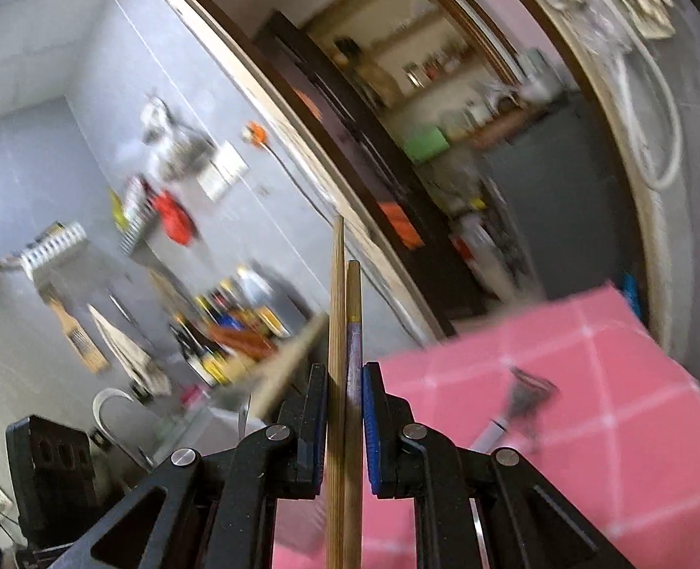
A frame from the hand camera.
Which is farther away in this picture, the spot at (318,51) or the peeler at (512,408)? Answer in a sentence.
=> Between the spot at (318,51) and the peeler at (512,408), the one lying at greater depth is the spot at (318,51).
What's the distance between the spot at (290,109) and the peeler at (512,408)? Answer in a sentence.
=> distance from the spot at (290,109) to the peeler at (512,408) is roughly 76.9 centimetres
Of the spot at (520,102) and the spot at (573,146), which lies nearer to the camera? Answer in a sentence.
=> Of the spot at (520,102) and the spot at (573,146), the camera is closer to the spot at (573,146).
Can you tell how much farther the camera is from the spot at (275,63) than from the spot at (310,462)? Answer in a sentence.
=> In this image, the spot at (275,63) is behind the spot at (310,462) by roughly 118.9 centimetres.
